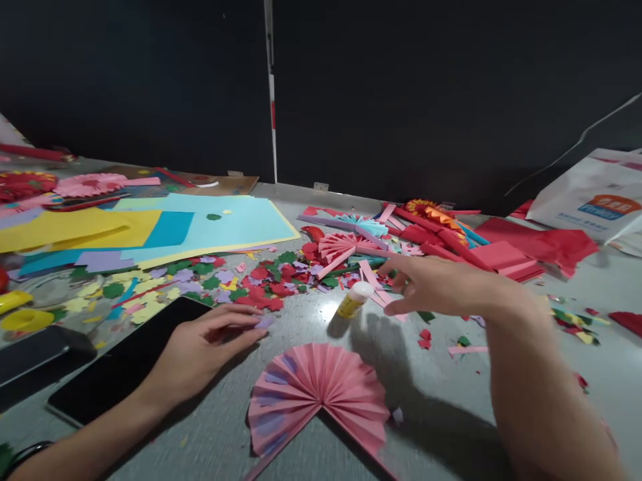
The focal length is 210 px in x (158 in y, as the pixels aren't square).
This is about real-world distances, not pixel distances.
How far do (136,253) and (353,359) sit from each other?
437 millimetres

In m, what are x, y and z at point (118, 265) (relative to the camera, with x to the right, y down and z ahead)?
(-0.350, 0.057, 0.371)

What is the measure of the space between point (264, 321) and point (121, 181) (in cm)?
64.5

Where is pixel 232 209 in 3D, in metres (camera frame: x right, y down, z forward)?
(-0.217, -0.102, 0.522)

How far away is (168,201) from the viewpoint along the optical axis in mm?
532

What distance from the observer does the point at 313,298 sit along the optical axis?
1.182ft

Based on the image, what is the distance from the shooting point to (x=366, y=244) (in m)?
0.441

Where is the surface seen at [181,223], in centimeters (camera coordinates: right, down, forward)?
(-30.2, -4.9, 46.2)

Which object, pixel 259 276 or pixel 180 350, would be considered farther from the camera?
pixel 259 276

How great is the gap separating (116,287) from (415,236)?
596mm

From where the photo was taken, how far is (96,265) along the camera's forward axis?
368 millimetres

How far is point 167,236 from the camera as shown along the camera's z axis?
16.94 inches

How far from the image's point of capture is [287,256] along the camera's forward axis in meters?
0.419

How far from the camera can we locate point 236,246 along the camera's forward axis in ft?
1.425

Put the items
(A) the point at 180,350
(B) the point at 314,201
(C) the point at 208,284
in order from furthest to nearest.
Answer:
(B) the point at 314,201 > (C) the point at 208,284 > (A) the point at 180,350

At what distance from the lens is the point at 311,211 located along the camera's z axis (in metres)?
0.577

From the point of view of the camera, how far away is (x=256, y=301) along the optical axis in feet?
1.121

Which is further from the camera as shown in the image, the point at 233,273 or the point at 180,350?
the point at 233,273

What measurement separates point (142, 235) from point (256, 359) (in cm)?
38.2

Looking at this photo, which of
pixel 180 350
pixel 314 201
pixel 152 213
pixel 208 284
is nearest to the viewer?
pixel 180 350

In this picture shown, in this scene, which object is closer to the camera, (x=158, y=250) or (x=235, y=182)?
(x=158, y=250)

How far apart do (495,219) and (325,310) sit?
2.386 feet

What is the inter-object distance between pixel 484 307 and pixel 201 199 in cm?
61.7
